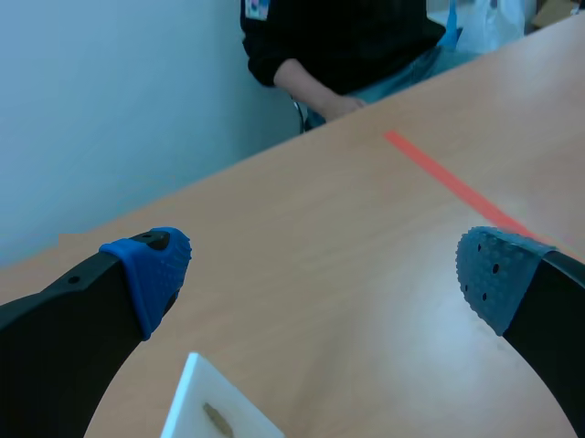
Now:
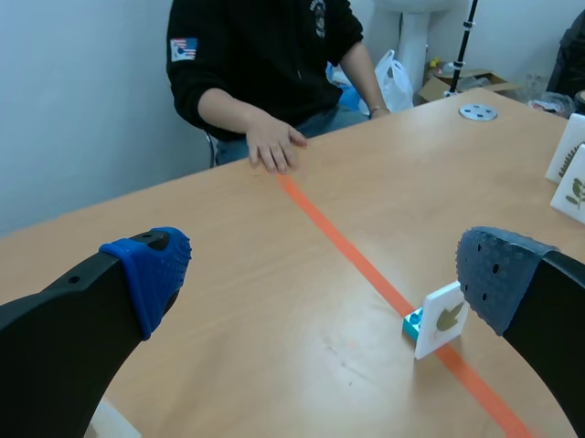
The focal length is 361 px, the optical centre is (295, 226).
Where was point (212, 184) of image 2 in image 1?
[310, 149]
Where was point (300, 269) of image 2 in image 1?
[426, 237]
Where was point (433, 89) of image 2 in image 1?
[554, 12]
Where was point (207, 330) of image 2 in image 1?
[324, 311]
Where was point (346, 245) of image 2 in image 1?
[482, 204]
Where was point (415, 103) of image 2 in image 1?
[527, 32]
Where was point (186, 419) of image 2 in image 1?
[313, 413]
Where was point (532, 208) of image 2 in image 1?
out of view
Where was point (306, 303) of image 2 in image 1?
[440, 277]
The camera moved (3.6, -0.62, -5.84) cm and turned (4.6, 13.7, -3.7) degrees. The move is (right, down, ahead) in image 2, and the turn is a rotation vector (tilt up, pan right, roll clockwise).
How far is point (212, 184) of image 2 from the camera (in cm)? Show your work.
In image 1: (310, 149)
Lens distortion: small
With the camera's turn undone = (310, 149) rotated by (-4.6, -13.7, 3.7) degrees = (227, 176)
Disparity in x = 227 - 212 = 15 px
Pixels from centre = 227 - 295 = -68 px
Depth = (focal length × move right - pixels from centre × move ahead) / disparity = (361 × 3.6 - (-68) × (-5.84)) / 15 = (1299.6 - 397.12) / 15 = 902.48 / 15 = 60.2 cm
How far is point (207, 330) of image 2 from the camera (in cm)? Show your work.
In image 1: (324, 311)
Lens distortion: small
With the camera's turn undone = (324, 311) rotated by (-4.6, -13.7, 3.7) degrees = (230, 342)
Disparity in x = 230 - 207 = 23 px
Pixels from centre = 230 - 295 = -65 px
Depth = (focal length × move right - pixels from centre × move ahead) / disparity = (361 × 3.6 - (-65) × (-5.84)) / 23 = (1299.6 - 379.6) / 23 = 920 / 23 = 40.0 cm
